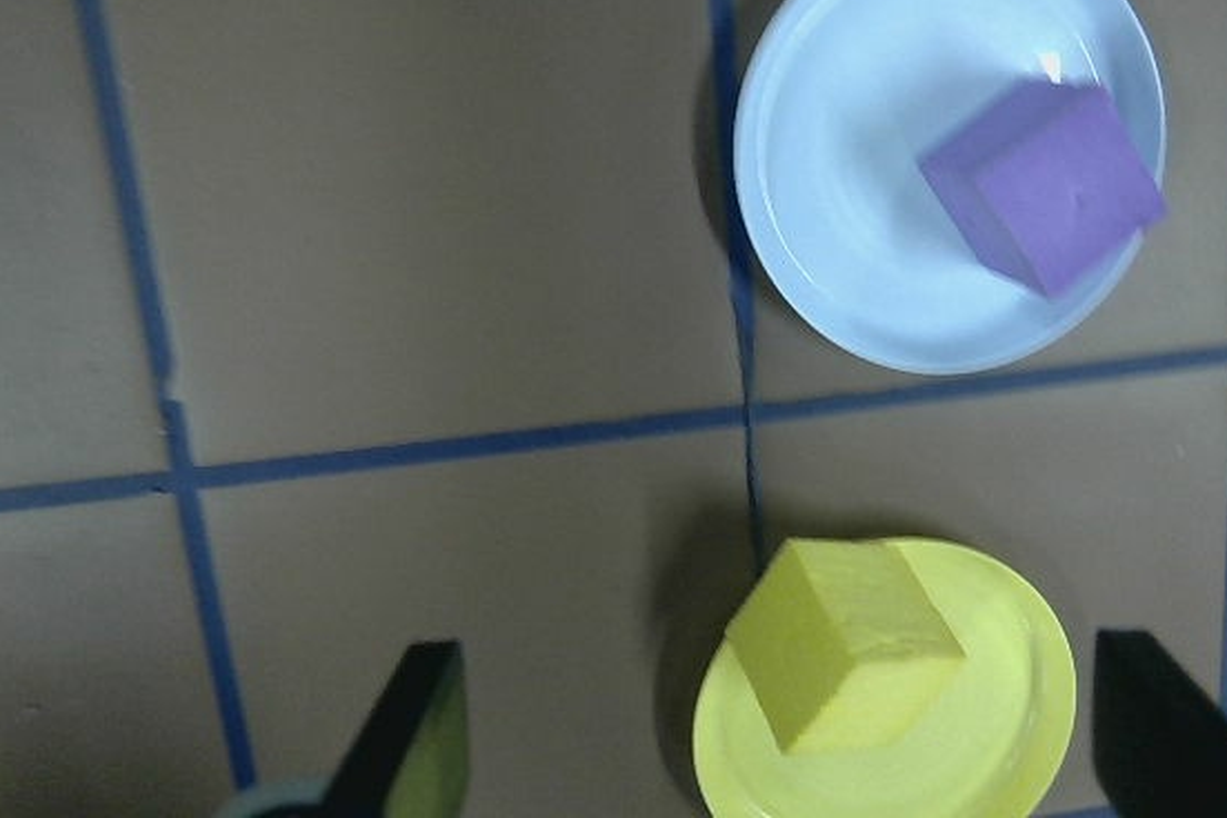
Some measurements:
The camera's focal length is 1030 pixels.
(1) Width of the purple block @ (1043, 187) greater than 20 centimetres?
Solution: no
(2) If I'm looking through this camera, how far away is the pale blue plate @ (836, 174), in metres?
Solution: about 0.436 metres
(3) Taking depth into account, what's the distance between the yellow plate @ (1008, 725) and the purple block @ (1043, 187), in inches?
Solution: about 11.0 inches
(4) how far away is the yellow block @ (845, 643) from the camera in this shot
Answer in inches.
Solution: about 15.7 inches
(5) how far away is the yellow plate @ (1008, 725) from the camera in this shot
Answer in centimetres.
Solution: about 50.7 centimetres
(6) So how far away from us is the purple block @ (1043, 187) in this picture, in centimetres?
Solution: about 39.4 centimetres
